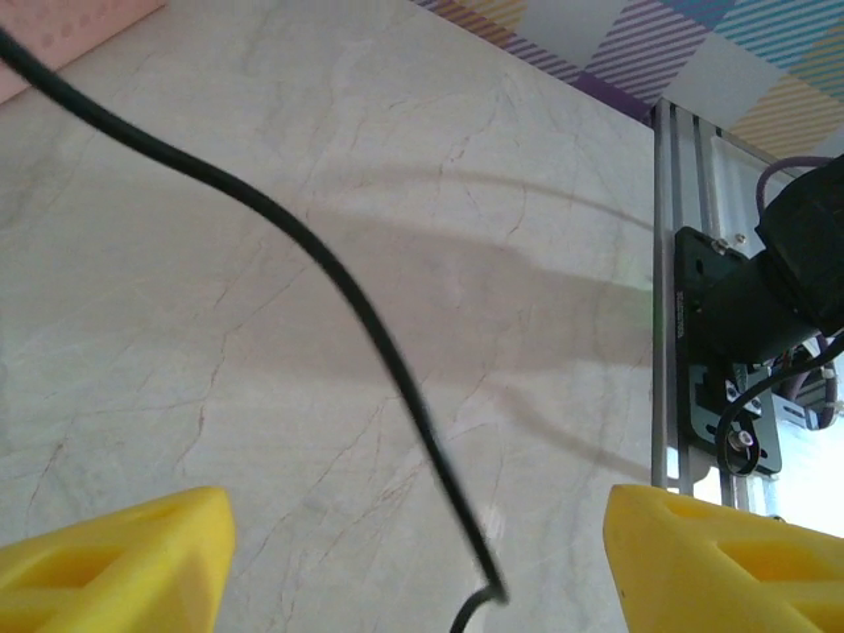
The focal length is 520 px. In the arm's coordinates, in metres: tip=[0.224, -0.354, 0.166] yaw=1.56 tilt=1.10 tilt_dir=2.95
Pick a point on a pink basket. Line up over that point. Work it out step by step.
Pink basket: pixel (60, 29)
Going straight down, the gripper lands at: (301, 605)
Offset right in the image ≈ -0.173 m
Offset up in the image ≈ 0.273 m
Image right, in the arm's axes = (cos(yaw), sin(yaw)) = (cos(1.56), sin(1.56)) = (0.011, 1.000)
Image up, in the arm's axes = (-sin(yaw), cos(yaw)) = (-1.000, 0.011)
Move = offset right × image right + offset up × image up = -0.173 × (0.011, 1.000) + 0.273 × (-1.000, 0.011) = (-0.275, -0.170) m
New position = tip + move = (0.224, -0.354) + (-0.275, -0.170) = (-0.051, -0.524) m
Length of the move = √((-0.275)² + (-0.170)²) = 0.323 m
Lined up before the move (within 0.02 m)? 0.323 ≥ 0.02, so no
